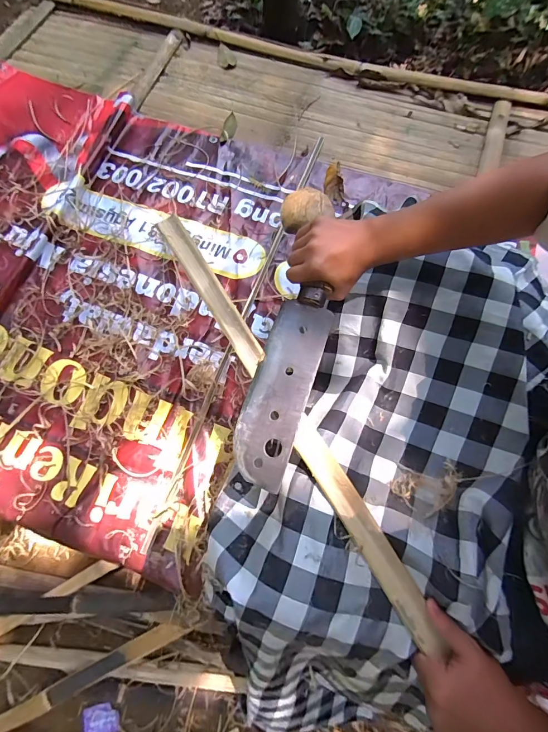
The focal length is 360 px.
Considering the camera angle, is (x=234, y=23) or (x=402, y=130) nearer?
(x=402, y=130)

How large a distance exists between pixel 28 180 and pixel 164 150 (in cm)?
31.2

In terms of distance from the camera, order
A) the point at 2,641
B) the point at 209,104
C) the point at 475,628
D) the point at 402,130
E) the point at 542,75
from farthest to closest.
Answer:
the point at 542,75, the point at 2,641, the point at 209,104, the point at 402,130, the point at 475,628

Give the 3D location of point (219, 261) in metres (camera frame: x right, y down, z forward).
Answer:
(-0.108, -0.217, 0.715)

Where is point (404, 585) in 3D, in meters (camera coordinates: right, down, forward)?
(0.143, 0.232, 0.411)

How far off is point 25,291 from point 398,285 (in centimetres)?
70.7

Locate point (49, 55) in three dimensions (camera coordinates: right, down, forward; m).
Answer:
(-0.622, -0.868, 0.946)

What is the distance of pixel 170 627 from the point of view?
0.82 m

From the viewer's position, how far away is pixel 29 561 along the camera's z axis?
3.306ft

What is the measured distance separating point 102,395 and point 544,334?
701 mm

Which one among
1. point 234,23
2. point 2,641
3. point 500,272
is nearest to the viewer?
point 500,272

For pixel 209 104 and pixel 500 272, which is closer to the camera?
pixel 500 272

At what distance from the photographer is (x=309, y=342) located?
1.404 ft

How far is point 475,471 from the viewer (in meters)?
0.44

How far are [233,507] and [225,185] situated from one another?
648 millimetres

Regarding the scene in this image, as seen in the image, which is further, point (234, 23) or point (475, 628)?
point (234, 23)

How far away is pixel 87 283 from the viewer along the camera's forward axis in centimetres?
73.1

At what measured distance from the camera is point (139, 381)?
67.2 centimetres

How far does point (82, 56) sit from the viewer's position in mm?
929

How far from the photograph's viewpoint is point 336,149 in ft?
2.57

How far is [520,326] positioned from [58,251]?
838 mm

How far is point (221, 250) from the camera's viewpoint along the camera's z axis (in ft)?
2.40

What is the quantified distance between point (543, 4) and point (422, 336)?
215.2 centimetres
